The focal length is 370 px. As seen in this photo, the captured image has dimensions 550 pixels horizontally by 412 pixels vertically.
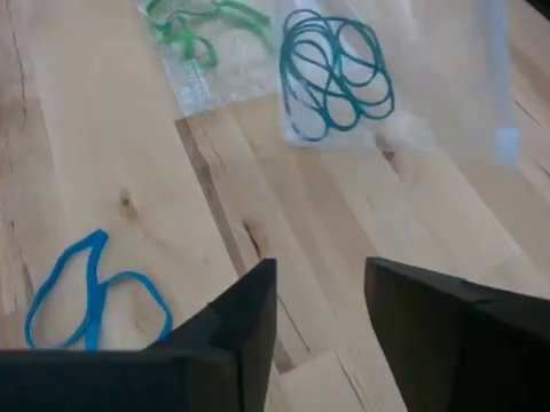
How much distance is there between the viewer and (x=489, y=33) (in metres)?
0.33

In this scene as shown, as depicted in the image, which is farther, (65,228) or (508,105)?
(508,105)

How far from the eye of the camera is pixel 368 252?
0.24 meters

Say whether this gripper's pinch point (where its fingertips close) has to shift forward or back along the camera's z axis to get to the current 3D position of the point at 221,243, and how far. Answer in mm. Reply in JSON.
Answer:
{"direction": "forward", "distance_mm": 131}

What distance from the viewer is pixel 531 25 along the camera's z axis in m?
0.34

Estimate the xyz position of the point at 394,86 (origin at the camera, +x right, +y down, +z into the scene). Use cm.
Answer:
(9.8, -9.8, 30.1)

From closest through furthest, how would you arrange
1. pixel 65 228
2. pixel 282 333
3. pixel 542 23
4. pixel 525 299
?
pixel 525 299
pixel 282 333
pixel 65 228
pixel 542 23

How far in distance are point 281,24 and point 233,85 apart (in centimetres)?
8.5

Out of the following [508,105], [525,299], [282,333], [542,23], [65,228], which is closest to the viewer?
[525,299]

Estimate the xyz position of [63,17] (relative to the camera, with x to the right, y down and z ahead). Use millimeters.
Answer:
(-192, -172, 342)

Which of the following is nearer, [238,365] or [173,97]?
[238,365]

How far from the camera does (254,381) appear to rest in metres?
0.08

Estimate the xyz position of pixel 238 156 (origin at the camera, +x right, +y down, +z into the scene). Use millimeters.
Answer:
(-26, -36, 271)

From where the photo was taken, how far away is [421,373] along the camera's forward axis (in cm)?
7.0

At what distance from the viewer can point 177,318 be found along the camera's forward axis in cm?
21.8

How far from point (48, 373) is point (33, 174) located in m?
0.27

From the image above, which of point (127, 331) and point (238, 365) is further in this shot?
point (127, 331)

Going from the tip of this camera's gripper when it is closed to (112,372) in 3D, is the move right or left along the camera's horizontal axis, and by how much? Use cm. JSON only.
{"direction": "left", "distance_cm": 3.0}

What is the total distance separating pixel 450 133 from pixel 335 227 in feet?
0.40

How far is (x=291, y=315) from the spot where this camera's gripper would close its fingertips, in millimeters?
119

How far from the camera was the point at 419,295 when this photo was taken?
75mm

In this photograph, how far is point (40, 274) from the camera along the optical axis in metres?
0.23

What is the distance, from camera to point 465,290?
2.73 inches

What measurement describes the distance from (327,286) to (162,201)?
12.3 centimetres

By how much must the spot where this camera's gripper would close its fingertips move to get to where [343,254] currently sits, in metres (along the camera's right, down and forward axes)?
(0.030, 0.012, 0.127)

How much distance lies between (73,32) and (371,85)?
26.5 cm

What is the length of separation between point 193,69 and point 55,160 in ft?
0.42
